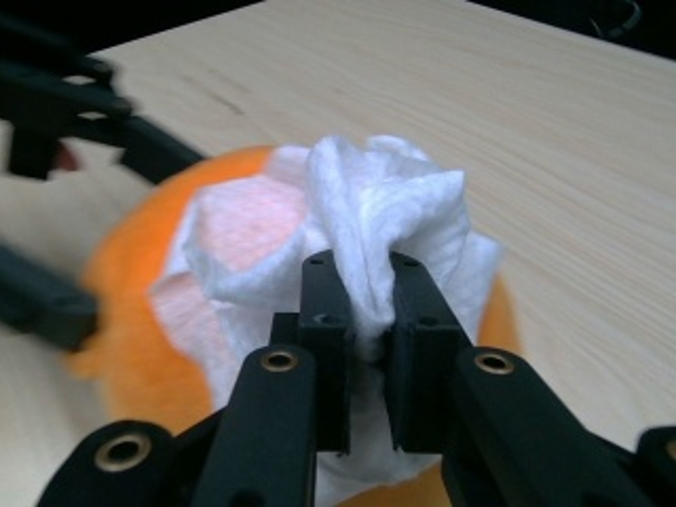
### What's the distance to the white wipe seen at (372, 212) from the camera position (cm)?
about 10 cm

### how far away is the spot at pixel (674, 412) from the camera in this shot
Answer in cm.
about 19 cm

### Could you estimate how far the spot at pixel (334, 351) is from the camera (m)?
about 0.07 m

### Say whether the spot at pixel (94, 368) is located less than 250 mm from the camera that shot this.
yes

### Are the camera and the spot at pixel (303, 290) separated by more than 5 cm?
yes

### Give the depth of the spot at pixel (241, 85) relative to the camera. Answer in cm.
about 38 cm

